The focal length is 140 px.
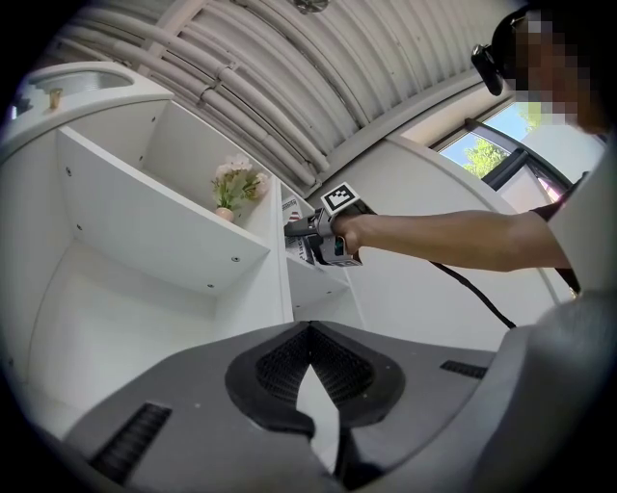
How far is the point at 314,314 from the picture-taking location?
0.461m

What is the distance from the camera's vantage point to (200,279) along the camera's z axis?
262 millimetres

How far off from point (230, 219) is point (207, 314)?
0.235 metres

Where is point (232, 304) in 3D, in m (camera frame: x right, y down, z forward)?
(-0.149, 0.115, 0.256)

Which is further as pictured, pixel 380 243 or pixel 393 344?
pixel 380 243

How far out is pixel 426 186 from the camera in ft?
2.345

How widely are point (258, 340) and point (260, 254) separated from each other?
182mm

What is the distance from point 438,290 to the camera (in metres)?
0.505

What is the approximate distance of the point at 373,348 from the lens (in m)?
0.063

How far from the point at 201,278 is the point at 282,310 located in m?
0.205

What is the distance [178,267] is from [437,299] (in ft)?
2.865

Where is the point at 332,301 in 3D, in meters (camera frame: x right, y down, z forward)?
(0.074, 0.177, 0.443)

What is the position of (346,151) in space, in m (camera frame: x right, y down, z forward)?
(0.341, -0.867, 1.164)

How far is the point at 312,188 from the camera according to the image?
46.21 inches

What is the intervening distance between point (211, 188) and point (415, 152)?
1.294 m

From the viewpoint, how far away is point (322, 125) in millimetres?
1134

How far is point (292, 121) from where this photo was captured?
107.3 centimetres

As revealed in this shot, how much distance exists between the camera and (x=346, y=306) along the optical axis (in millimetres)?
410

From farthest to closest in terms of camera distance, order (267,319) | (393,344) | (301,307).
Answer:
1. (301,307)
2. (267,319)
3. (393,344)

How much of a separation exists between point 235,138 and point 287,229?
0.960 metres

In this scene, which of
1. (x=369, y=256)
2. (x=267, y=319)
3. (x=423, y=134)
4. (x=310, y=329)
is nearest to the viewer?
(x=310, y=329)

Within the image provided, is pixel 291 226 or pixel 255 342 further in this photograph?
pixel 291 226

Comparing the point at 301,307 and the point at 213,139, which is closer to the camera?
the point at 213,139
